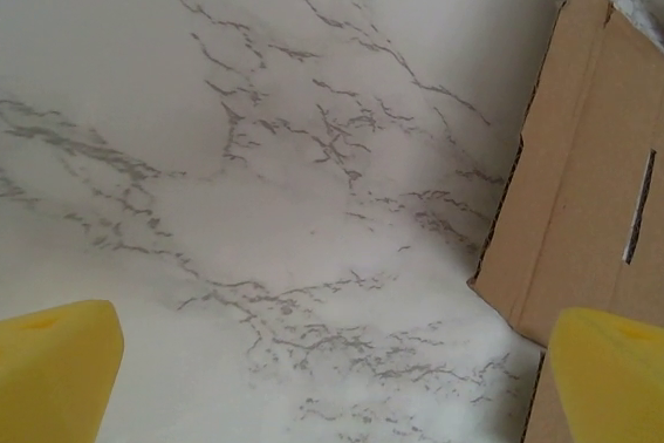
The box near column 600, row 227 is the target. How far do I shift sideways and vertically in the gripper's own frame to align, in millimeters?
right: 113 millimeters; down: 40 millimeters
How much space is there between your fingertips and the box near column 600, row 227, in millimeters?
154 millimeters
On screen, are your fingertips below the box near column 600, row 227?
yes
